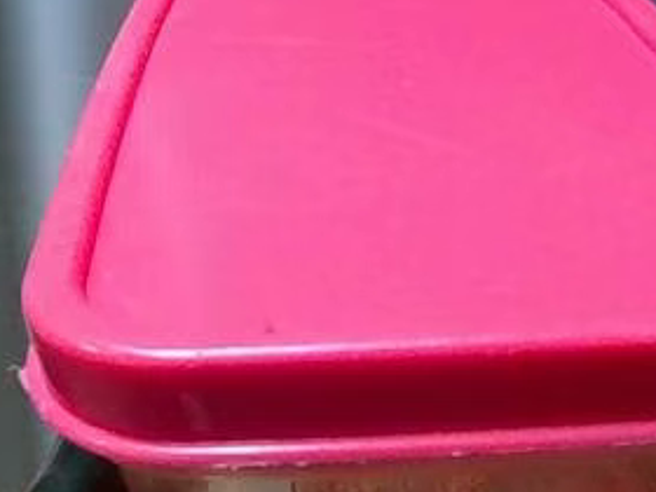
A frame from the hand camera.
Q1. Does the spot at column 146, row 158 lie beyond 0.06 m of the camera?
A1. yes

